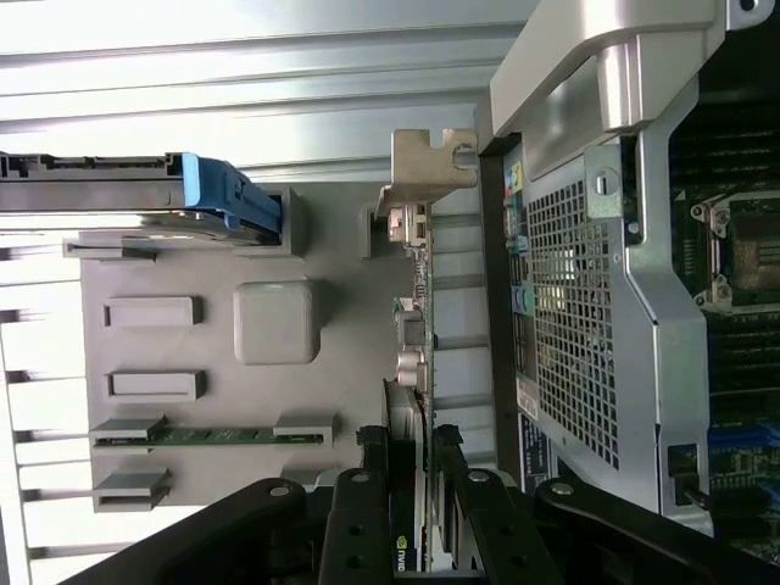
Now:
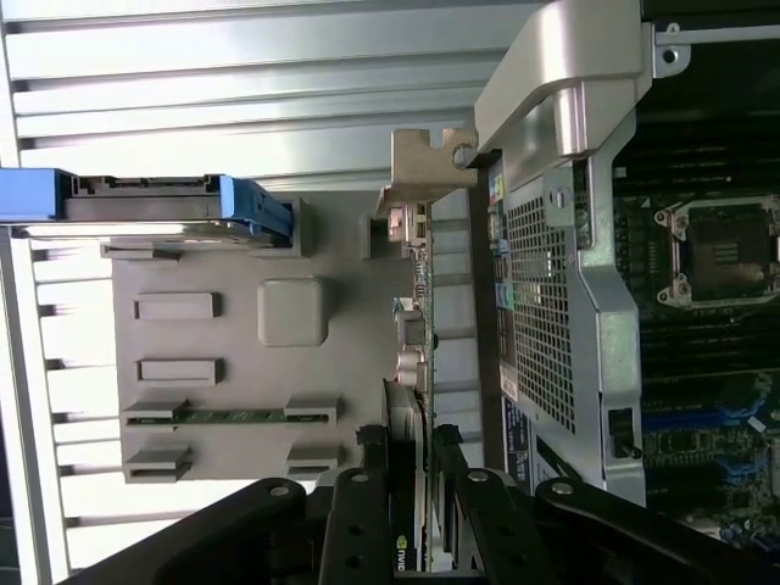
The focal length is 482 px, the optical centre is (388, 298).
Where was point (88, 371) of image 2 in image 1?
[55, 384]
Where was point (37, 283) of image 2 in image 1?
[0, 285]
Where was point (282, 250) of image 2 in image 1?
[270, 248]
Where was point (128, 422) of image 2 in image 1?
[98, 443]
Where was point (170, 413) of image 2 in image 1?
[144, 433]
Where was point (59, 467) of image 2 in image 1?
[22, 491]
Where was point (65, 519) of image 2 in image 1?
[29, 550]
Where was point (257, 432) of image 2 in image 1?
[244, 452]
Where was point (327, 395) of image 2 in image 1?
[322, 412]
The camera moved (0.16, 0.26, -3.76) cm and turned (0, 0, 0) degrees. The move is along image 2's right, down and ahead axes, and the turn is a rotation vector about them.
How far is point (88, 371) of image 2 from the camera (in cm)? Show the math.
Same point in image 1: (55, 384)
Lens distortion: small
Corrected for the turn = (55, 384) rotated by (0, 0, 0) degrees = (55, 384)
Shift in x = 55 - 88 = -33 px
Pixels from centre = 55 - 388 = -333 px
Depth = (focal length * move right - pixels from centre * move ahead) / shift = (482 * 0.16 - (-333) * (-3.76)) / (-33) = (77.12 - 1252.08) / (-33) = -1174.96 / (-33) = 35.6 cm
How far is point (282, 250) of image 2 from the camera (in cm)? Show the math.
Same point in image 1: (270, 248)
Lens distortion: small
Corrected for the turn = (270, 248) rotated by (0, 0, 0) degrees = (270, 248)
Shift in x = 270 - 282 = -12 px
Pixels from centre = 270 - 388 = -118 px
Depth = (focal length * move right - pixels from centre * move ahead) / shift = (482 * 0.16 - (-118) * (-3.76)) / (-12) = (77.12 - 443.68) / (-12) = -366.56 / (-12) = 30.5 cm
